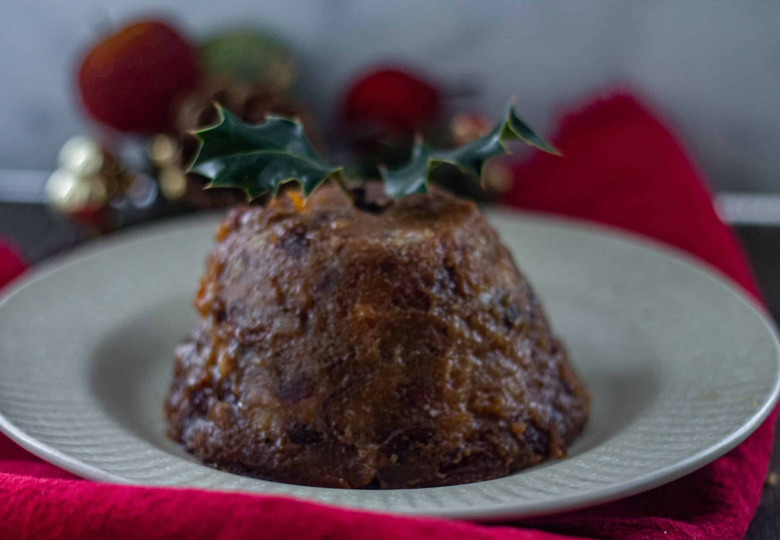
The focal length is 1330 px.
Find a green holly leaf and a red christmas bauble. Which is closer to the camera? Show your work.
Green holly leaf: pixel (459, 157), depth ~ 39.3 cm
Red christmas bauble: pixel (137, 76), depth ~ 60.7 cm
Depths: 39.3 < 60.7
Closer to the camera: green holly leaf
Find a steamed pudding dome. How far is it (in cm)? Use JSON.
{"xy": [369, 349], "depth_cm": 37.6}
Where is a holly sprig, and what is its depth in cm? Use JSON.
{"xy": [307, 168], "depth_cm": 38.8}
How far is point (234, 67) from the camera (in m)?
0.646
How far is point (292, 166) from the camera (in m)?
0.388
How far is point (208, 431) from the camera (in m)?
0.390
